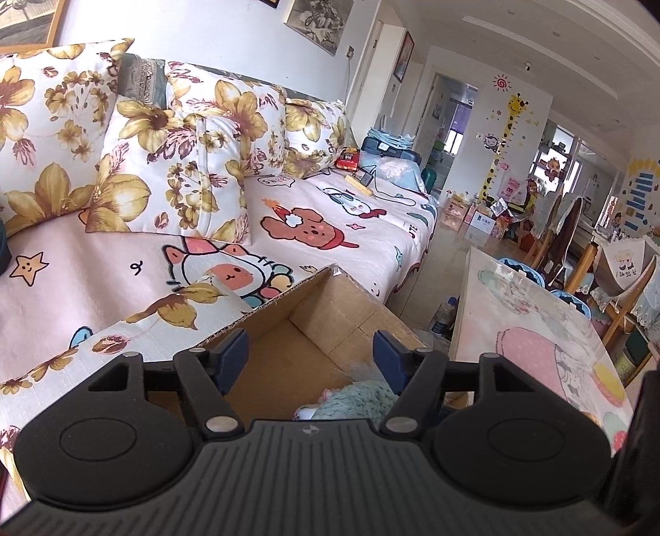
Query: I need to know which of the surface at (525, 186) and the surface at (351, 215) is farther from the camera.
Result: the surface at (525, 186)
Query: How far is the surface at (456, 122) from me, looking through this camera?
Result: 3895 millimetres
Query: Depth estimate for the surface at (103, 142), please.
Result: 485 millimetres
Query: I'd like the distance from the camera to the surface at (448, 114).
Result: 3934 millimetres
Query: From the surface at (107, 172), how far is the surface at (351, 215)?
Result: 772 millimetres
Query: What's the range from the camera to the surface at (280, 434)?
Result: 55 millimetres
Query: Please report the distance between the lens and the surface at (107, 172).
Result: 468 millimetres
